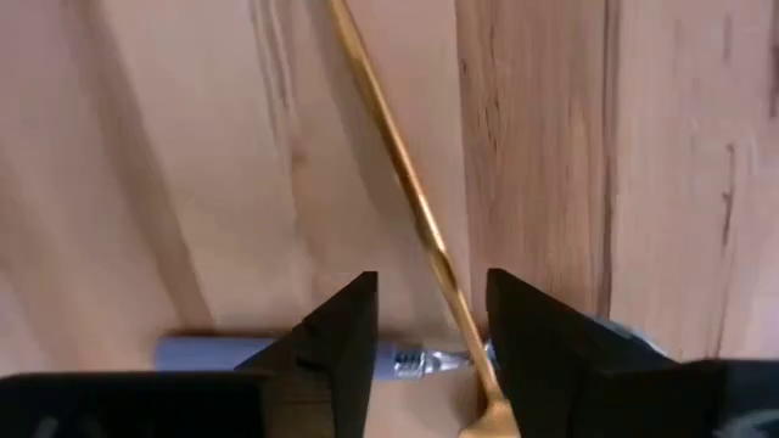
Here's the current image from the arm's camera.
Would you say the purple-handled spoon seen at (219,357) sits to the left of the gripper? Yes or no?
Yes.
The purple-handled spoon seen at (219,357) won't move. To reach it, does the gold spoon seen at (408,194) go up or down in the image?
Down.
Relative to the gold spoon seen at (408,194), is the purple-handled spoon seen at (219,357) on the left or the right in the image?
Left.
